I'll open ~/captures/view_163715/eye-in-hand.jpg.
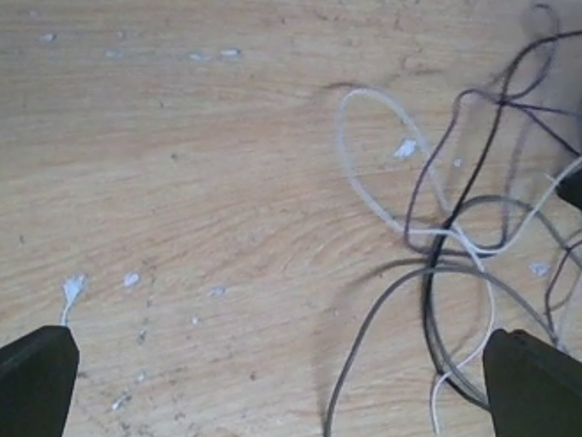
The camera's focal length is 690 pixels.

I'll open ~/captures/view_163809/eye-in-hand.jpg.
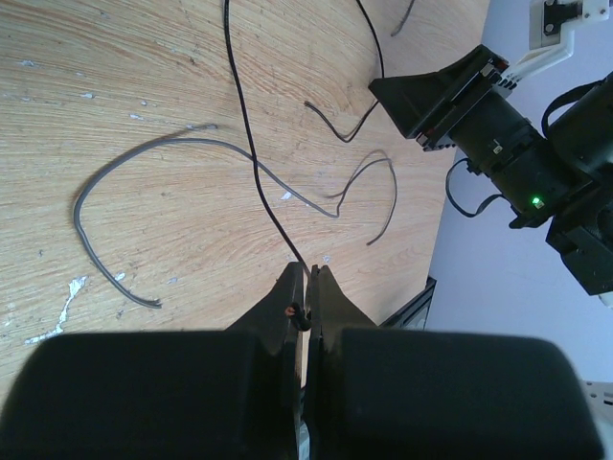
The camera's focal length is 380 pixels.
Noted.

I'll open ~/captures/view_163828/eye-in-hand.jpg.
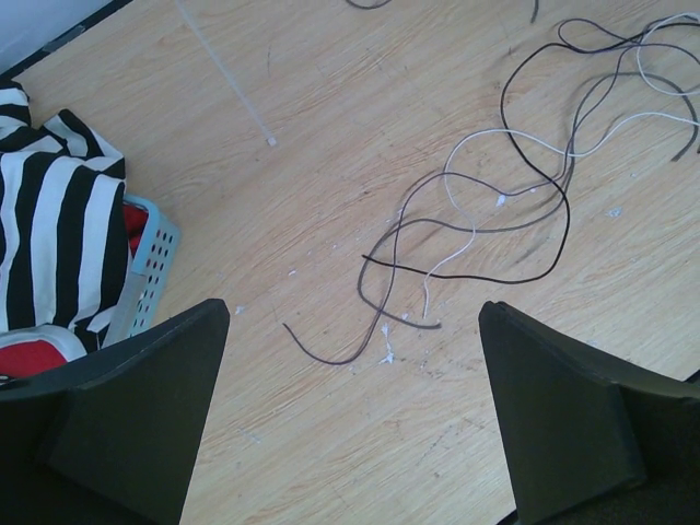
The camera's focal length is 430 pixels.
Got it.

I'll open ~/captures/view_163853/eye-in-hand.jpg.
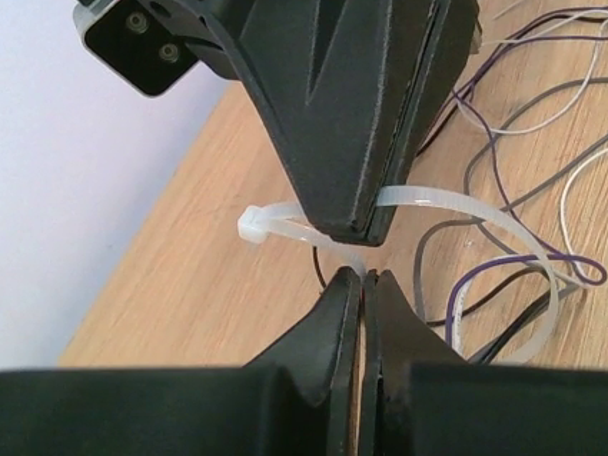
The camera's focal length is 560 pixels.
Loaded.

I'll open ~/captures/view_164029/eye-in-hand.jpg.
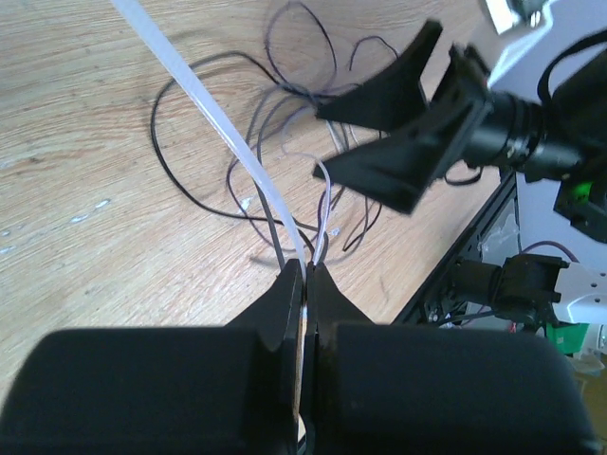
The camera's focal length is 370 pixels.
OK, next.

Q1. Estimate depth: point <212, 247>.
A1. Point <212, 247> sits about 0.286 m away.

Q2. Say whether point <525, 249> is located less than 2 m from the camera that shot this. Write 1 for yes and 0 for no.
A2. 1

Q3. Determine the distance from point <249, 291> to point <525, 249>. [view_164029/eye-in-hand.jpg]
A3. Roughly 0.742 m in a straight line.

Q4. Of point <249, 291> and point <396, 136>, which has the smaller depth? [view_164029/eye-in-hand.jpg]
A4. Point <396, 136>, by the look of it.

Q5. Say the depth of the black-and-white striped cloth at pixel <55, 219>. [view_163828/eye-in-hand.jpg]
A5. Approximately 0.360 m.

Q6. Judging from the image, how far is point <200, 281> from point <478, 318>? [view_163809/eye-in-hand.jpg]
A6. Best guess: 0.746 m.

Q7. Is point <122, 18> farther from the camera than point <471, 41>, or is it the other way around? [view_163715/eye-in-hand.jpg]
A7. Point <471, 41> is deeper.

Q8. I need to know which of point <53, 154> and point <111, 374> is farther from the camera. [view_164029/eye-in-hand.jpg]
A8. The farther one is point <53, 154>.

